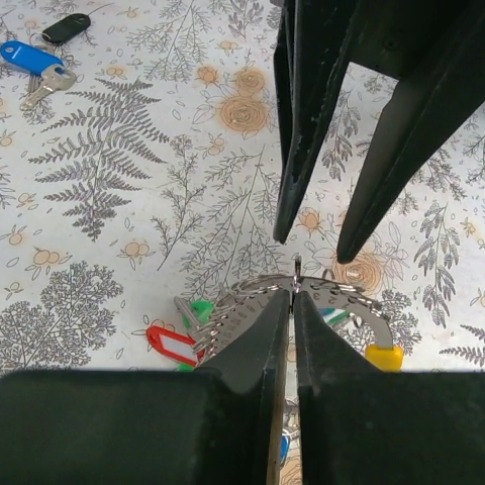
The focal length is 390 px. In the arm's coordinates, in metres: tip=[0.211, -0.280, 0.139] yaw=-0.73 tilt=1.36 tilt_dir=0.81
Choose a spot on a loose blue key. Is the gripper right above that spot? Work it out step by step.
Loose blue key: pixel (29, 60)
Spot straight below the gripper: (267, 363)
Error right in the image ≈ -0.210 m
Error up in the image ≈ 0.239 m
Image right, in the arm's axes = (cos(yaw), sin(yaw)) = (cos(-0.73), sin(-0.73)) = (0.745, -0.667)
Image up, in the arm's axes = (-sin(yaw), cos(yaw)) = (0.667, 0.745)
Move = error right × image right + error up × image up = -0.210 × (0.745, -0.667) + 0.239 × (0.667, 0.745) = (0.003, 0.318) m
Target = tip + move = (0.211, -0.280) + (0.003, 0.318) = (0.214, 0.038) m
Distance to move = √(0.003² + 0.318²) = 0.318 m
Lined up (within 0.02 m)? 0.318 ≥ 0.02, so no
